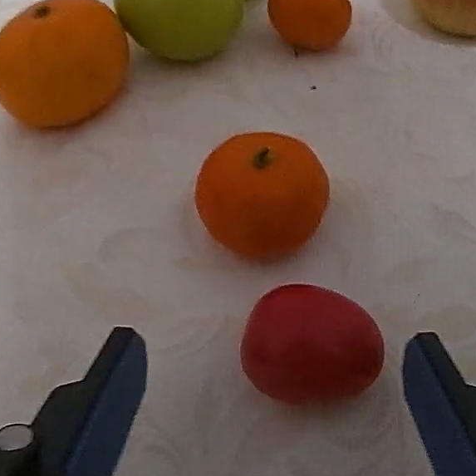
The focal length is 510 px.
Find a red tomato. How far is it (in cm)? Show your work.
Position in the image: (312, 355)
Edges: (244, 331), (383, 365)
Size in pixels = sqrt((383 - 244)^2 + (365 - 331)^2) = 143 px
True size: about 3.4 cm
Distance = focal length * true size / size in pixels = 510 * 3.4 / 143 = 12.1 cm
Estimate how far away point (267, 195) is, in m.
0.134
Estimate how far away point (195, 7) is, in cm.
18.2
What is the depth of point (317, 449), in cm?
11.7
